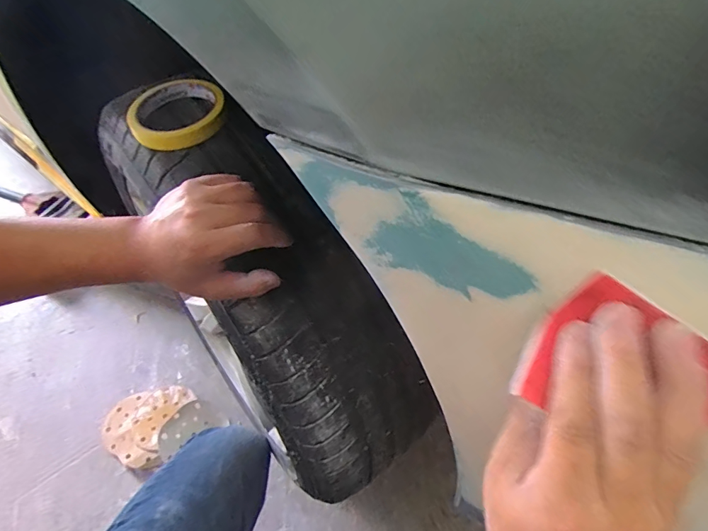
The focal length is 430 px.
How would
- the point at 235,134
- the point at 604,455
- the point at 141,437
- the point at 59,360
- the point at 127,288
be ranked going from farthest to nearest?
the point at 127,288
the point at 59,360
the point at 141,437
the point at 235,134
the point at 604,455

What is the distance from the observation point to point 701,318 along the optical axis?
0.189 m

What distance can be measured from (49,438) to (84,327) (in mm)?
314

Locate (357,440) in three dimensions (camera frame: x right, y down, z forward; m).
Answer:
(0.003, 0.183, 0.453)

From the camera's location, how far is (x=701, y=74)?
150 mm

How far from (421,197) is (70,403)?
1178 millimetres

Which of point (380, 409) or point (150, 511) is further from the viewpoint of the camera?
point (150, 511)

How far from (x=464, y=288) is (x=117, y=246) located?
28.6cm

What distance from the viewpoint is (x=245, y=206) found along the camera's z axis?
340 mm

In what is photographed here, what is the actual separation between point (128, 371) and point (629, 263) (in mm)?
1178

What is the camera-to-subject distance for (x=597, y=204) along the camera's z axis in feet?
0.596

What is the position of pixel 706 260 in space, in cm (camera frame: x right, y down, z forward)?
(14.5, -0.2, 17.8)

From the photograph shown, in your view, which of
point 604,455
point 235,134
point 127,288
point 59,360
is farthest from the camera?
point 127,288

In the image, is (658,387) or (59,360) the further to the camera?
(59,360)

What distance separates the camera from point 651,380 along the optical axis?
18.1cm

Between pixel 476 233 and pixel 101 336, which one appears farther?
pixel 101 336

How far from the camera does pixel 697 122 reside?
157 mm

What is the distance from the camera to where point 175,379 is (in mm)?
1074

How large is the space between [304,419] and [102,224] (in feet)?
0.824

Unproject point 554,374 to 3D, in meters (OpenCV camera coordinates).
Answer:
(0.089, 0.049, 0.194)

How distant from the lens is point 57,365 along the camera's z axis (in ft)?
3.700

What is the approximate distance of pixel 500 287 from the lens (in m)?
0.210

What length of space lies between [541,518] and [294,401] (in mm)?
259
